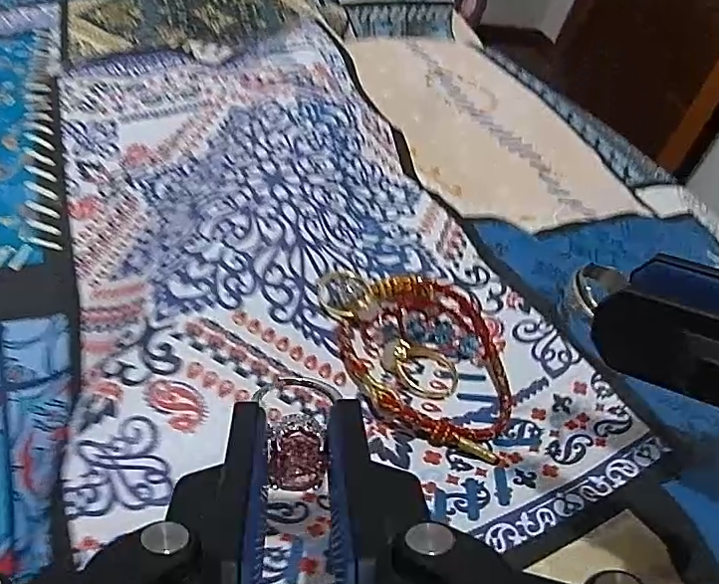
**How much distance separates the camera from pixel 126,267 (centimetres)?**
about 22.0 cm

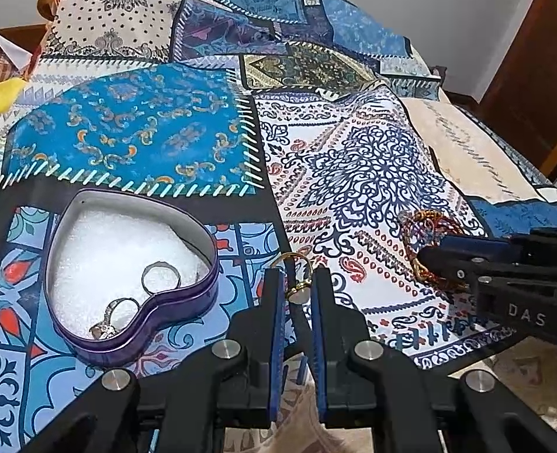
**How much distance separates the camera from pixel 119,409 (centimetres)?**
about 6.2 cm

